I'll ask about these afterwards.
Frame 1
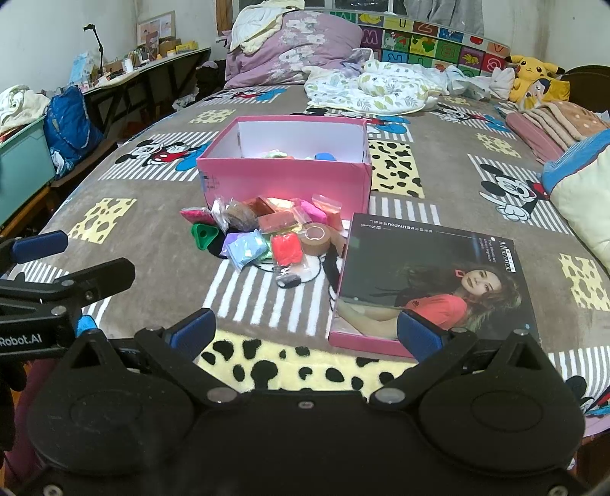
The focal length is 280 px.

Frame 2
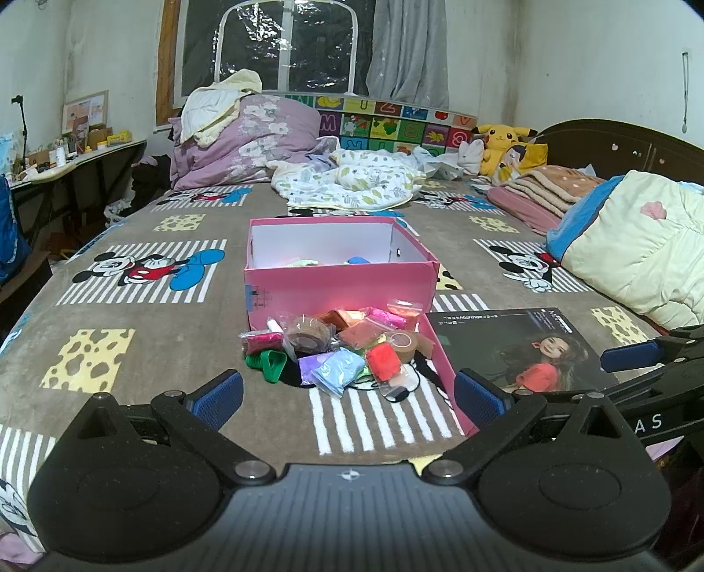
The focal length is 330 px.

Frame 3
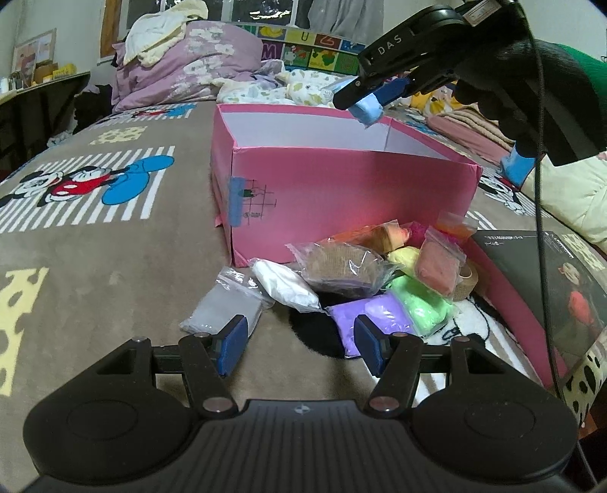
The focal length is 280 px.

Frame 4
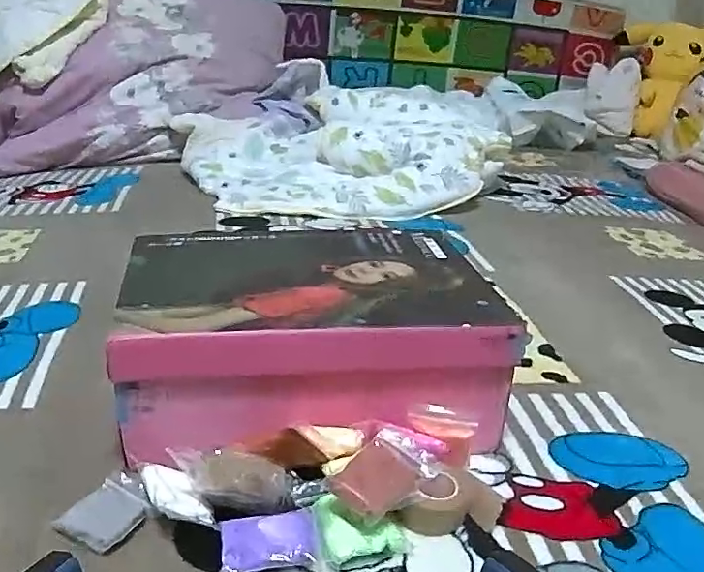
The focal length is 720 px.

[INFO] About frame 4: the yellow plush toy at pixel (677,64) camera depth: 1852 mm.
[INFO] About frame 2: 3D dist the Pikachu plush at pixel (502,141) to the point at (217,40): 1811 mm.
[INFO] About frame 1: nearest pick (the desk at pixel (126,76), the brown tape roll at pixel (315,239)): The brown tape roll.
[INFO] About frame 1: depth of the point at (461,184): 559 mm.
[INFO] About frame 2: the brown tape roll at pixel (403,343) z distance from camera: 434 mm.
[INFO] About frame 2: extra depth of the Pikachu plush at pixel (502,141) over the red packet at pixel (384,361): 1311 mm.
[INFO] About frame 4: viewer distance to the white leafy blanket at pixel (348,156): 1215 mm.
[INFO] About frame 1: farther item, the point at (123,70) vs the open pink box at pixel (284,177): The point at (123,70).
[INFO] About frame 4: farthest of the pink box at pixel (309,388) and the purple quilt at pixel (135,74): The purple quilt.
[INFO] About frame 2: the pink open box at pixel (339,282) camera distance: 444 mm.
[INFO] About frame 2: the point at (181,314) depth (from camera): 484 mm.
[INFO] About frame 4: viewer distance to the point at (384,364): 486 mm.
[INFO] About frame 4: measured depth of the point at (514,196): 1274 mm.
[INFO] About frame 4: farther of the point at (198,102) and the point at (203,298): The point at (198,102).
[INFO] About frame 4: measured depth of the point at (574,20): 1986 mm.
